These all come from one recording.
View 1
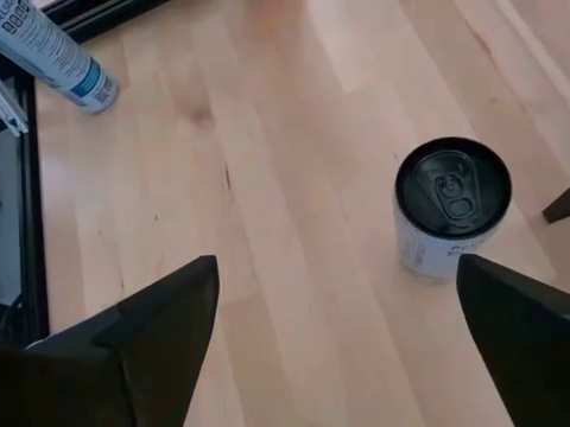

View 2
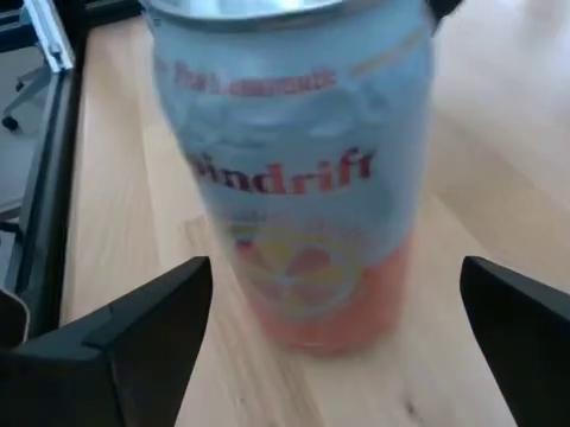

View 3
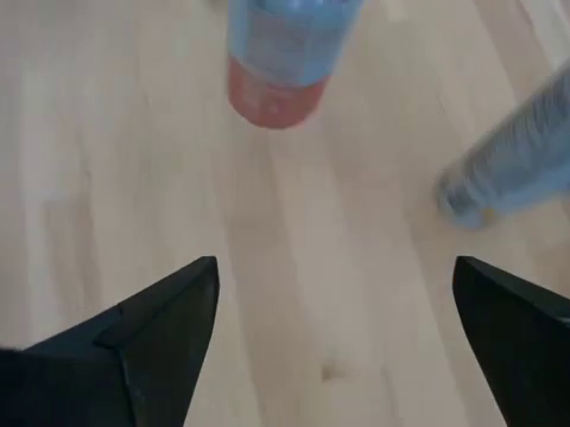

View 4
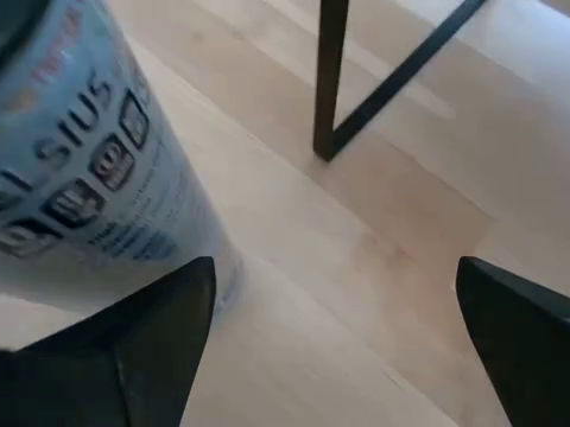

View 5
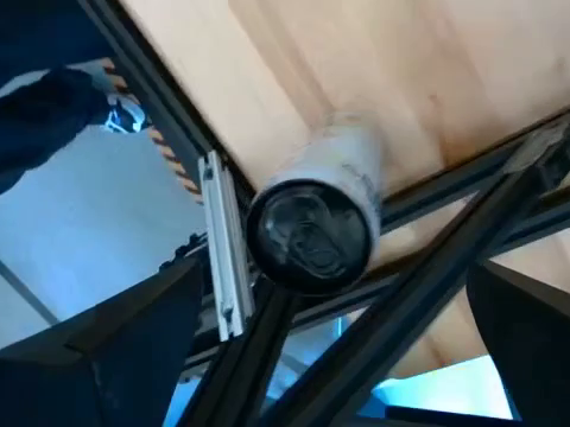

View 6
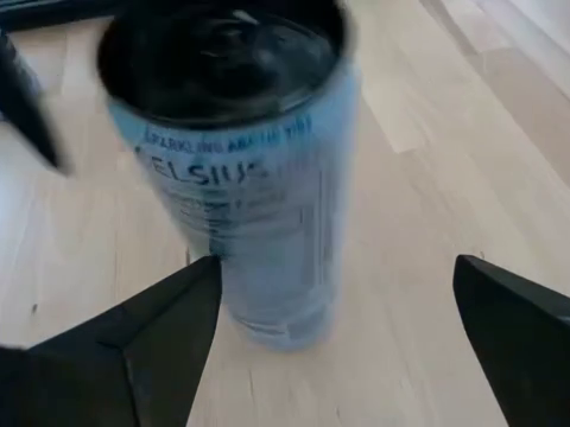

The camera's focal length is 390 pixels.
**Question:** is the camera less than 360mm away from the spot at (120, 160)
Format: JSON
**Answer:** {"result": true}

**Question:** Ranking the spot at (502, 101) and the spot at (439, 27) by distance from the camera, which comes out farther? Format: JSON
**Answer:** {"result": "spot at (439, 27)"}

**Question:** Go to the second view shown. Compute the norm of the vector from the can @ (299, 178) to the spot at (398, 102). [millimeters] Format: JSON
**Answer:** {"result_mm": 25}

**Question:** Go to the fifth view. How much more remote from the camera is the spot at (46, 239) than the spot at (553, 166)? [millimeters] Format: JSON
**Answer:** {"result_mm": 1259}

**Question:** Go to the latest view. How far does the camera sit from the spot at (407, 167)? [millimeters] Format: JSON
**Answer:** {"result_mm": 252}

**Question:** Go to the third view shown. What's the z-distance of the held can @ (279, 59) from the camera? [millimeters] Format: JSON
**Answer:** {"result_mm": 195}

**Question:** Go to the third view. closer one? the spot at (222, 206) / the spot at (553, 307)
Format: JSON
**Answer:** {"result": "spot at (553, 307)"}

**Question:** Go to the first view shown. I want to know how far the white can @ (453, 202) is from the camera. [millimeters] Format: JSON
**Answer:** {"result_mm": 184}

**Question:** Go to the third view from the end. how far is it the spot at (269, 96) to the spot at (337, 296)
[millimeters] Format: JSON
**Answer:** {"result_mm": 124}

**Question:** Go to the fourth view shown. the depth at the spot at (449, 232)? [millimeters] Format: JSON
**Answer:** {"result_mm": 197}

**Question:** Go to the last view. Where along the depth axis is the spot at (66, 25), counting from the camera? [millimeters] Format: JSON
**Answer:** {"result_mm": 388}

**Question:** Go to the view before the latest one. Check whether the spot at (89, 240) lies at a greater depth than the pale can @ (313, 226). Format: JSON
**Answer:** {"result": true}

